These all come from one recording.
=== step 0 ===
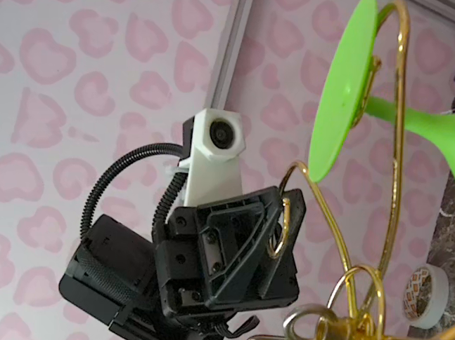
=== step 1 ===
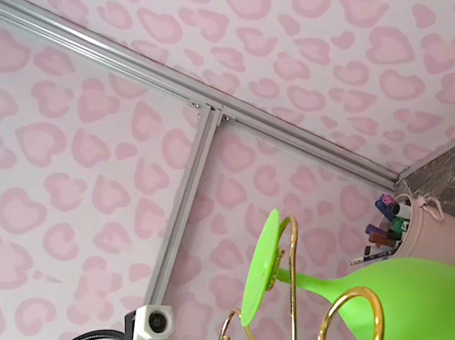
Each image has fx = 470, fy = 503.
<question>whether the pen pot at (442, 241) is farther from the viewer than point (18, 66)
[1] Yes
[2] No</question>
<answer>[2]</answer>
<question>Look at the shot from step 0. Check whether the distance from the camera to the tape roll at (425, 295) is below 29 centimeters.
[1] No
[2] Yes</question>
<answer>[1]</answer>
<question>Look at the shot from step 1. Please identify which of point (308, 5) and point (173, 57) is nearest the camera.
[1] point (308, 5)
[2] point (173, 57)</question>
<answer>[1]</answer>
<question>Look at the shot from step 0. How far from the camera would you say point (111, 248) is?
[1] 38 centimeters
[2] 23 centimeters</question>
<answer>[1]</answer>
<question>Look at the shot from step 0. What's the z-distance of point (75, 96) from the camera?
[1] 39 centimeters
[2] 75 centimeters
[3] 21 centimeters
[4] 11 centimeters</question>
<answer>[2]</answer>
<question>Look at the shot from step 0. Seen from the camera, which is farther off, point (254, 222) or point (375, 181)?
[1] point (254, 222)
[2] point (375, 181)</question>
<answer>[2]</answer>
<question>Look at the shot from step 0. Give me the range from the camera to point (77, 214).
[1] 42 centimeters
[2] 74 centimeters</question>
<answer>[2]</answer>
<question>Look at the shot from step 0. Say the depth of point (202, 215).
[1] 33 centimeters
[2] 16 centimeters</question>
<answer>[1]</answer>
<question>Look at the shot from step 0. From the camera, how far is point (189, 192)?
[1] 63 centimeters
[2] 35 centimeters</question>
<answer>[2]</answer>
